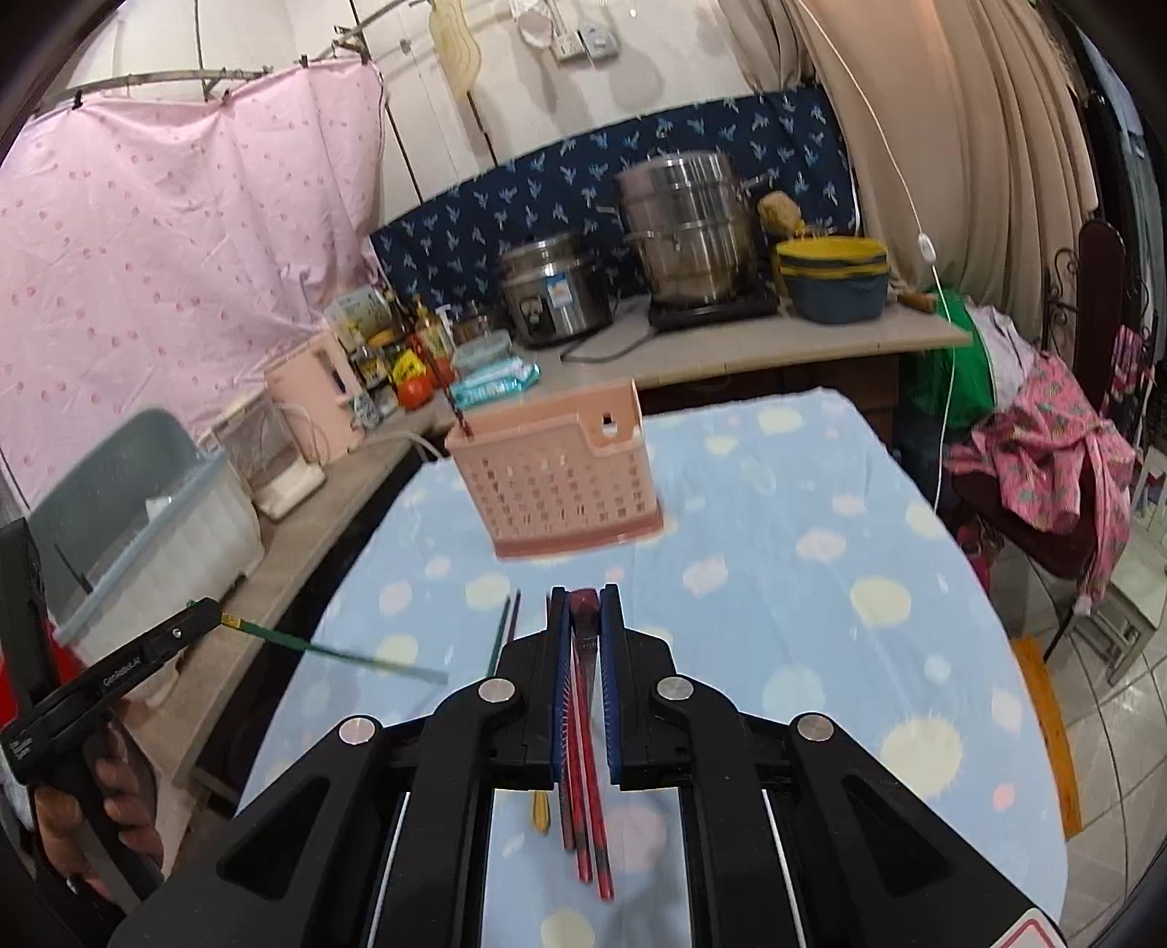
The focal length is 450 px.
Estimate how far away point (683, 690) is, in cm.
7.3
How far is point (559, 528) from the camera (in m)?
0.459
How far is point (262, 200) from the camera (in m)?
0.791
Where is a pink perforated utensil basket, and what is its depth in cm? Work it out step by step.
Position in the image: (556, 475)
Endpoints: (469, 492), (647, 455)
Size in pixels = √((647 - 469)² + (492 - 455)²) = 182 px
Actual size ≈ 18.1 cm
Distance = focal length × actual size / size in pixels = 450 × 18.1 / 182 = 44.8 cm
